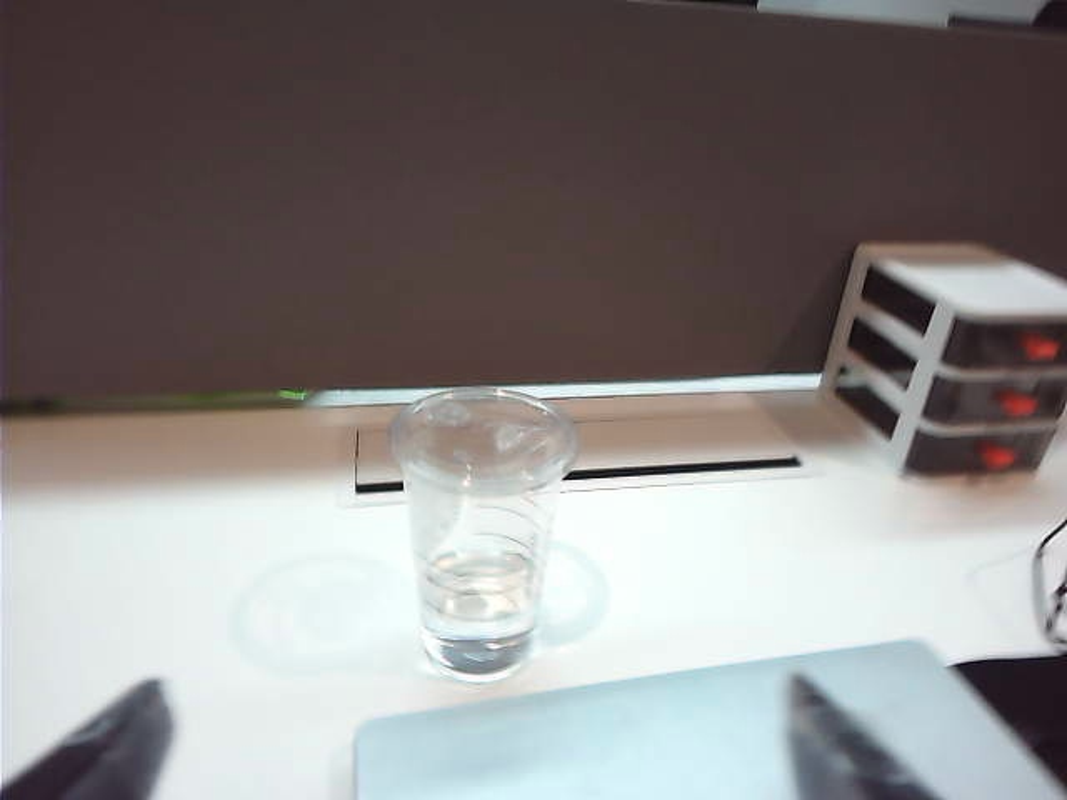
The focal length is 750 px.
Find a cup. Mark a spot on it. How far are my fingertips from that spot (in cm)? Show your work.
Where the fingertips would meet: pixel (473, 705), depth ~ 9.5 cm
Cup: pixel (484, 454), depth ~ 36.5 cm
Forward = object depth - fingertip depth = 36.5 - 9.5 = 27.0 cm
Right of the fingertips ~ -2.1 cm
Down from the fingertips ~ -1.3 cm
Distance = sqrt(forward**2 + right**2 + down**2) = sqrt(27.0**2 + (-2.1)**2 + (-1.3)**2) = 27.1 cm
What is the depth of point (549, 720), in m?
0.374
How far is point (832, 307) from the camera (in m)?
0.729
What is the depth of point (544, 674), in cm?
43.1
